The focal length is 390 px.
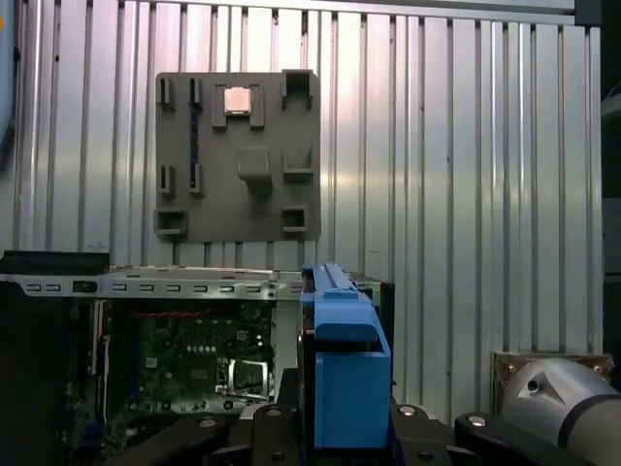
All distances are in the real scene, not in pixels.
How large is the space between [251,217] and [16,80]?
34.3 cm

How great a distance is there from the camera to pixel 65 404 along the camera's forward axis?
45.6cm

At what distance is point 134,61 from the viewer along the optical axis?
0.498 metres

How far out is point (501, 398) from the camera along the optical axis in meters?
0.502

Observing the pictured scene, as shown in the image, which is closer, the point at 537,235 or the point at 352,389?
the point at 352,389

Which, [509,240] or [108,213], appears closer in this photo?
[108,213]

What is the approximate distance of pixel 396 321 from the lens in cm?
50.8

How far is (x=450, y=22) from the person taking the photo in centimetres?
53.0

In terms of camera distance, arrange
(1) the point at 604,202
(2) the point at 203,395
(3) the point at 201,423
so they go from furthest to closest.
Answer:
(1) the point at 604,202, (2) the point at 203,395, (3) the point at 201,423

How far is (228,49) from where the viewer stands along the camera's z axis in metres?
0.506

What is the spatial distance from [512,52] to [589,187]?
0.713 feet

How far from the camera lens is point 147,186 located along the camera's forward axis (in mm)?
492

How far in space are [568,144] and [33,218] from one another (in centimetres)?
72.1

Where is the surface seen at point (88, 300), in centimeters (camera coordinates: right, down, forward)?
(-26.6, 7.6, 46.2)

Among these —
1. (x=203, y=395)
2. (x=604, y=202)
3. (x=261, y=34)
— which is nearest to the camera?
(x=203, y=395)

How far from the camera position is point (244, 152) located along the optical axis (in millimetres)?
355

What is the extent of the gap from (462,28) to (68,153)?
1.814 feet

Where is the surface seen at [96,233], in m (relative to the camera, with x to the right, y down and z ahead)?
(-0.269, -0.005, 0.486)

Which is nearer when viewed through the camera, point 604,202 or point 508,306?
point 508,306

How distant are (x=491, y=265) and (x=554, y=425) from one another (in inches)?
7.81

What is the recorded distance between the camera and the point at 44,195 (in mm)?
483

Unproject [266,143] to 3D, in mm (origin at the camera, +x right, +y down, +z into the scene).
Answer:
(-54, -121, 494)

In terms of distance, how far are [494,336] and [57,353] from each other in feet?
1.788
